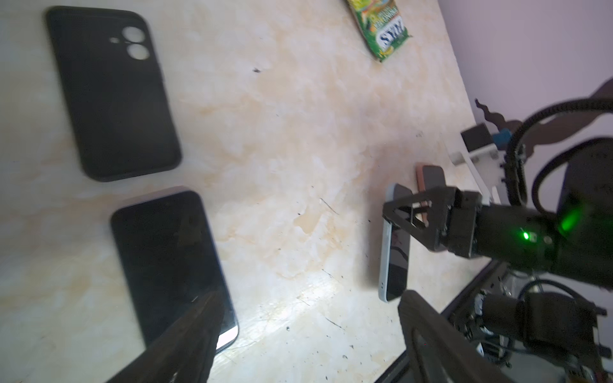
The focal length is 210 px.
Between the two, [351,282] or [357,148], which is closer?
[351,282]

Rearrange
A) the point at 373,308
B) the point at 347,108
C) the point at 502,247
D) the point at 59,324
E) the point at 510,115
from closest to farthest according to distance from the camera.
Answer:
the point at 59,324 < the point at 502,247 < the point at 373,308 < the point at 347,108 < the point at 510,115

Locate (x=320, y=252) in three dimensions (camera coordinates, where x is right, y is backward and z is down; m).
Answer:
(0.014, -0.277, 0.084)

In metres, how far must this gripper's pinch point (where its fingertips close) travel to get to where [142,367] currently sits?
0.058

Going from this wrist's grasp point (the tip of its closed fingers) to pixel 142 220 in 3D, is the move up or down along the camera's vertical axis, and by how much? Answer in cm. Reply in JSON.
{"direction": "up", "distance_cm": 2.0}

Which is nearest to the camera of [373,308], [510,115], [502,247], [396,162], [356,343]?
[502,247]

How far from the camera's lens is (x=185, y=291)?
0.196m

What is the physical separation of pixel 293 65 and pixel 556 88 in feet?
2.003

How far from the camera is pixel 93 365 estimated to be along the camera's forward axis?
0.166m

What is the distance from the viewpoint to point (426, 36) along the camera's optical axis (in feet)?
1.688

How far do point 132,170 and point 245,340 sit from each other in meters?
0.189

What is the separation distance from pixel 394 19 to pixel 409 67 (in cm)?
9.3

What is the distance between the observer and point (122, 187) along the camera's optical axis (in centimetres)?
19.3

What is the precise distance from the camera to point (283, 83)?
11.59 inches

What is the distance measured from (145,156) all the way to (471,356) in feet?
0.835

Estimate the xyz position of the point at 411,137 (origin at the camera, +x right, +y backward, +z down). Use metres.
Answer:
(0.196, -0.413, -0.081)

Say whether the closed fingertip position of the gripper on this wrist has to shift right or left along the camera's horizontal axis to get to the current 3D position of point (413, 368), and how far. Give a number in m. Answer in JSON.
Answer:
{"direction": "right", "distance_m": 0.042}

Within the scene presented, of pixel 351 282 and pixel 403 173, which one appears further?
pixel 403 173

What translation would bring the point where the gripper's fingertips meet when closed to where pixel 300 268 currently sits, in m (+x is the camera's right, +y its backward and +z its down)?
(-0.010, -0.167, 0.047)

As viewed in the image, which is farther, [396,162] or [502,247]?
[396,162]

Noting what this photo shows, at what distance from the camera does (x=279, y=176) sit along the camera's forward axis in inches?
10.57

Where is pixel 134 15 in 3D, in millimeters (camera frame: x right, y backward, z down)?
(-178, -217, -158)

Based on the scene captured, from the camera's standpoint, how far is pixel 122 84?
0.203m

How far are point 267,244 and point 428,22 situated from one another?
62.8 cm

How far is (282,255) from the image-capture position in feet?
0.828

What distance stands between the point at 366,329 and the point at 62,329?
0.306 meters

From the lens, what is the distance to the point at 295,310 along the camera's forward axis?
0.249m
